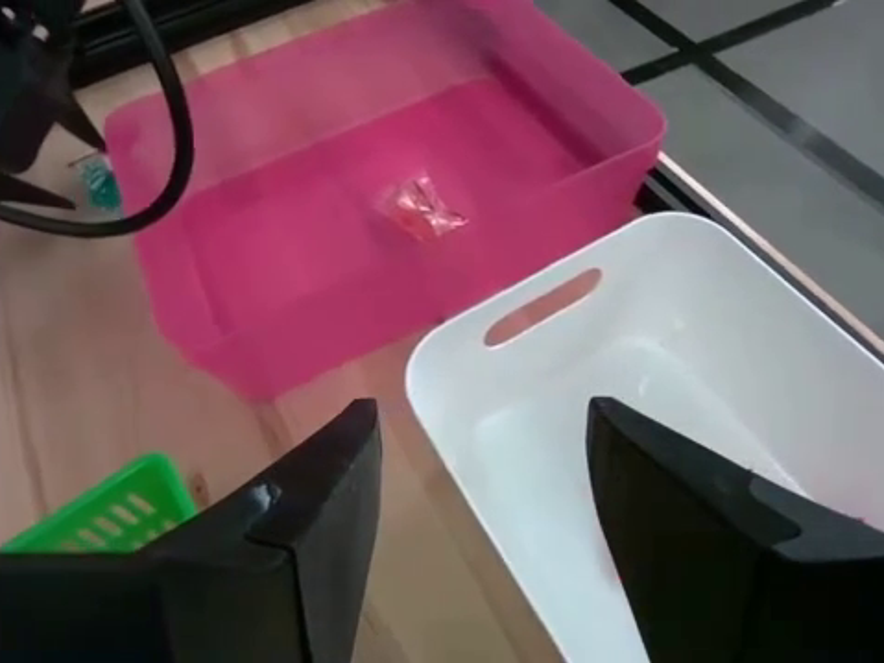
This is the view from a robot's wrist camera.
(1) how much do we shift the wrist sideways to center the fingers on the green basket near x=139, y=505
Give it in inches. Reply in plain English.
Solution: Estimate: 5.1 inches to the left.
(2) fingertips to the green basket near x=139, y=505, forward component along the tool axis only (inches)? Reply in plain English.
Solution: Around 3.9 inches forward.
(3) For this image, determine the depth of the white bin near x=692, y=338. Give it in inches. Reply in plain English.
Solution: Estimated at 10.9 inches.
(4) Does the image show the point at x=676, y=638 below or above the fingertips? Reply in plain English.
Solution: The point at x=676, y=638 appears below the fingertips in the image.
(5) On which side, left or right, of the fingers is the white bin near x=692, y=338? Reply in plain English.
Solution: I'm going with right.
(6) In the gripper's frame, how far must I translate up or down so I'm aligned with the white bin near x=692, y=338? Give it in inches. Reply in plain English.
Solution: The gripper's vertical error to the white bin near x=692, y=338, expressed in its own frame, is 1.8 inches down.
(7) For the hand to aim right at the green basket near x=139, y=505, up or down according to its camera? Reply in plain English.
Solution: It has to go down to point at the green basket near x=139, y=505.
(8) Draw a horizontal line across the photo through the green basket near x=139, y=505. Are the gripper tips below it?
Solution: No.
